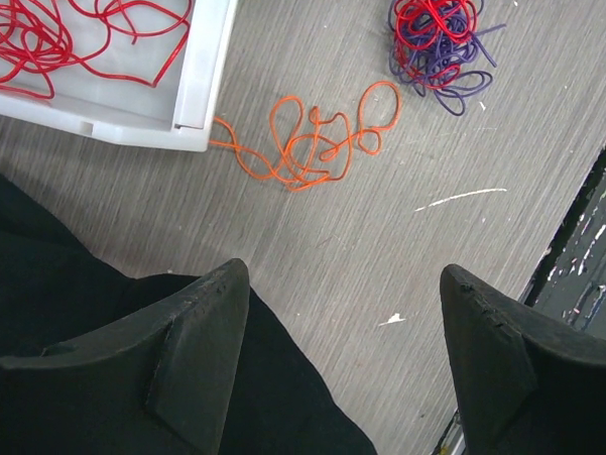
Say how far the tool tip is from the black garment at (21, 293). Around 19 centimeters to the black garment at (21, 293).
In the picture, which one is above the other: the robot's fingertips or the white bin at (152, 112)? The white bin at (152, 112) appears above the robot's fingertips in the picture.
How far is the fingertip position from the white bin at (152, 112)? 23 centimeters from the fingertips.
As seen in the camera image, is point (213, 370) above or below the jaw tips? In the camera image, point (213, 370) is below the jaw tips.
